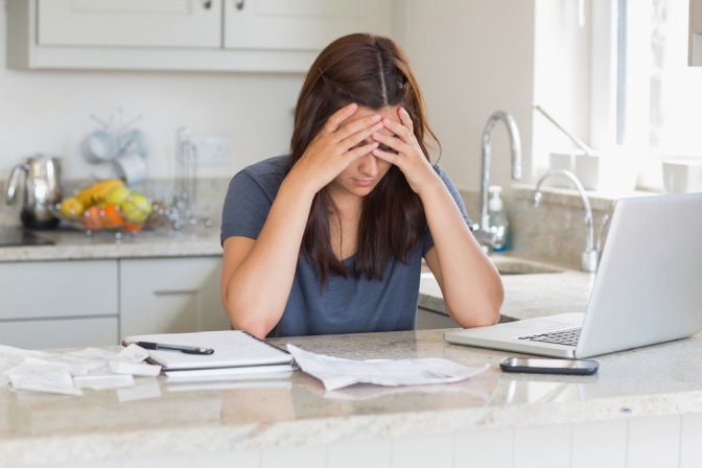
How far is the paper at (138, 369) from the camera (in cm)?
144.6
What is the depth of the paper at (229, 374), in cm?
146.2
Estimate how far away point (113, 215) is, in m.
3.25
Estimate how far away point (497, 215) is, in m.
3.14
